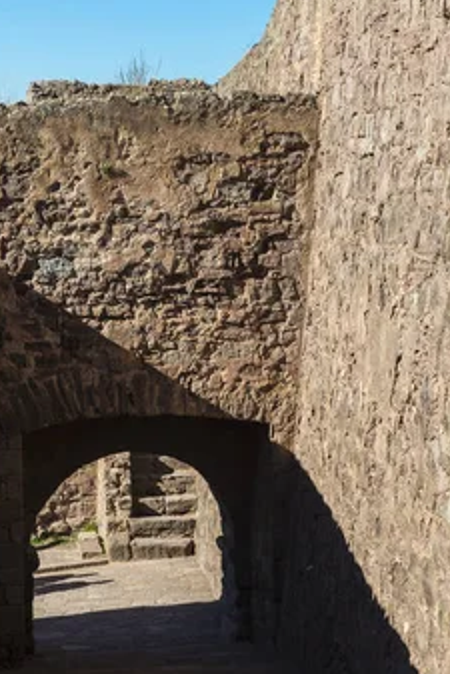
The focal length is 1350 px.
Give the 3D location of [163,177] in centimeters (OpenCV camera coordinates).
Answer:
(-45, -116, 979)

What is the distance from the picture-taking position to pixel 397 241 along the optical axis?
274 inches

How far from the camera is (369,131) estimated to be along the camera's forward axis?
25.6 ft

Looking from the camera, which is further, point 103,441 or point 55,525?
point 55,525

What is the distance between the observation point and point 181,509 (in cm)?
1665

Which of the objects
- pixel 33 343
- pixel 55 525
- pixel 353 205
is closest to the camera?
pixel 353 205

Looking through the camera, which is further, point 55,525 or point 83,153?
point 55,525

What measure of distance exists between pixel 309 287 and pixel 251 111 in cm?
134

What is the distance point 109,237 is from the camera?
980 cm

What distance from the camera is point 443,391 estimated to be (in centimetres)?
597

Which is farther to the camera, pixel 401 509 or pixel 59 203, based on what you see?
pixel 59 203

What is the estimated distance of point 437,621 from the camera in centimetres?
595

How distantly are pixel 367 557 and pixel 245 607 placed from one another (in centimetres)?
408

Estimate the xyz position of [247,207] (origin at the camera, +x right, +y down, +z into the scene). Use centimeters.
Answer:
(16, -95, 982)

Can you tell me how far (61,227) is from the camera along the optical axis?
9.76 meters

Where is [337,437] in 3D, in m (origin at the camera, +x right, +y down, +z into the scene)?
(0.70, 0.62, 8.44)

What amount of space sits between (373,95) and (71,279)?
9.88ft

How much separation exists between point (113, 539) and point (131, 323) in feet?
21.9

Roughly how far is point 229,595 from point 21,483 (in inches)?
107

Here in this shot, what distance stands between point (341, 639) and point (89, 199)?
3689 mm

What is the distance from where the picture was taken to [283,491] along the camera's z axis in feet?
33.2

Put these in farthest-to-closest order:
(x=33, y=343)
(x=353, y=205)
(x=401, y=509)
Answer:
(x=33, y=343), (x=353, y=205), (x=401, y=509)

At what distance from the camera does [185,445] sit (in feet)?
36.6
